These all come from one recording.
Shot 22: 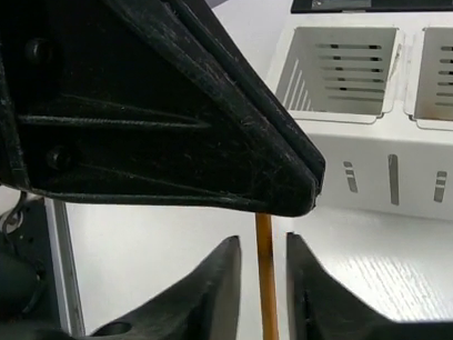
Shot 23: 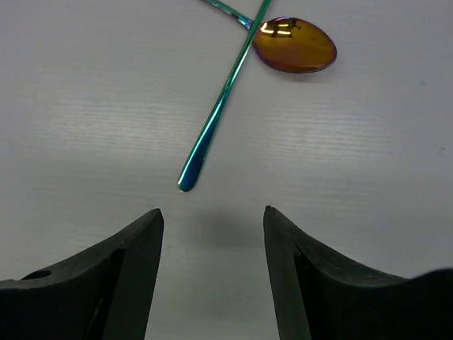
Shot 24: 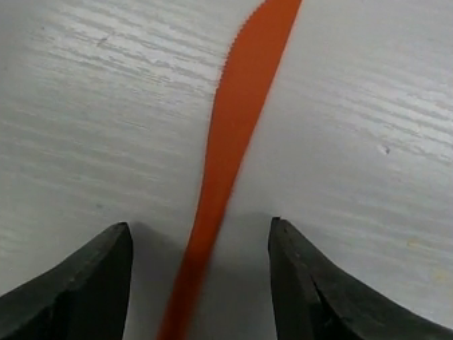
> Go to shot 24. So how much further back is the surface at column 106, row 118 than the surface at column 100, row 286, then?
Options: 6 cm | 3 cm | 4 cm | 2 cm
4 cm
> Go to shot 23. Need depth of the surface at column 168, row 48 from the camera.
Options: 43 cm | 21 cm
21 cm
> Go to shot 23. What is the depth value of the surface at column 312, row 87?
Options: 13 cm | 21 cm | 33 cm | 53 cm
21 cm
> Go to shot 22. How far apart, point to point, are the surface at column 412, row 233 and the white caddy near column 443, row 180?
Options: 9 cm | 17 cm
9 cm
